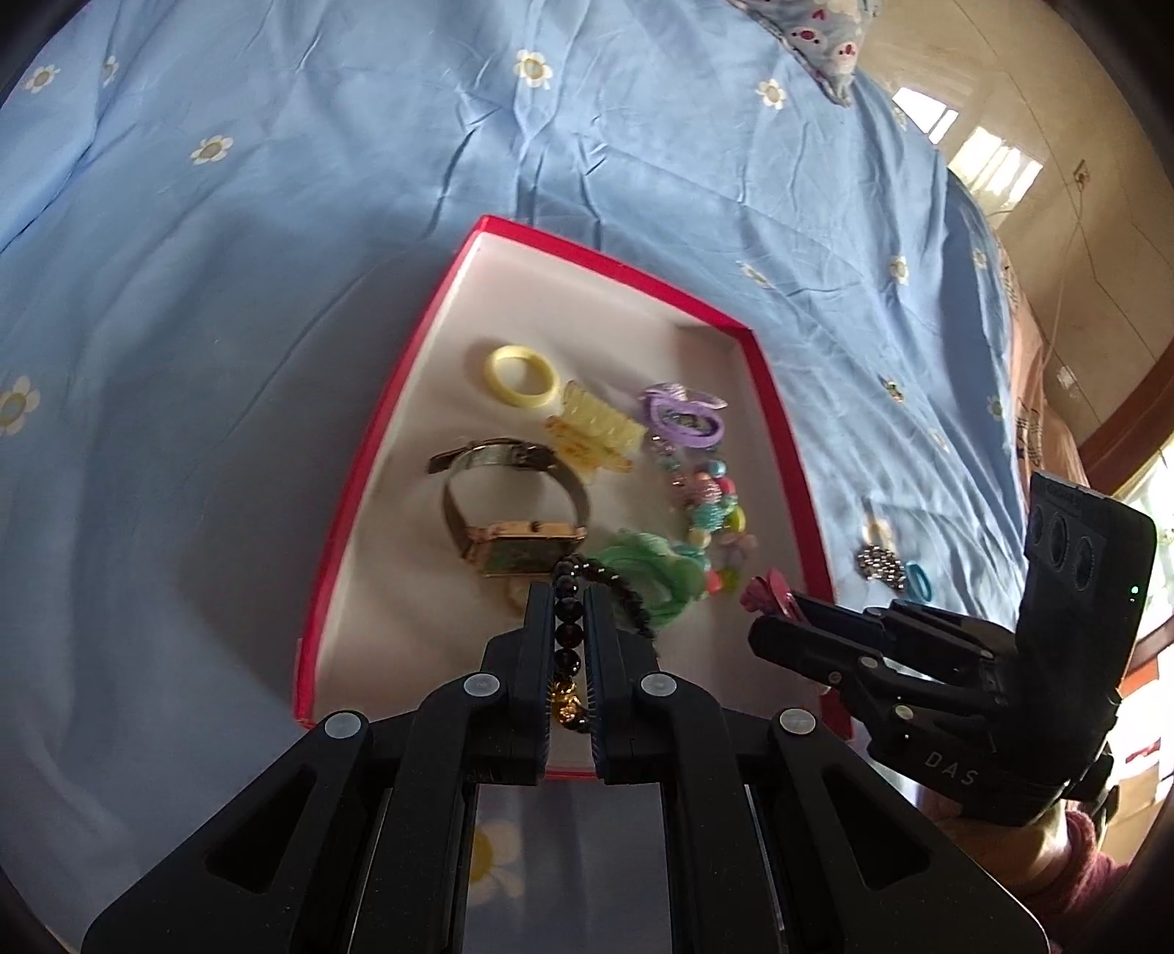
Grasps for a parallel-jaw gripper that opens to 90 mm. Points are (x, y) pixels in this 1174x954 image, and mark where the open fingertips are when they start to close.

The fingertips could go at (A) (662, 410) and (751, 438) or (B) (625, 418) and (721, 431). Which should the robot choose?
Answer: B

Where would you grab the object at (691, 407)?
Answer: [[602, 399], [737, 438]]

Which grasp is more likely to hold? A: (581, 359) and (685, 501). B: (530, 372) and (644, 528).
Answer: B

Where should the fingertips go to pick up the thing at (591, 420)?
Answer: [[442, 427], [571, 600]]

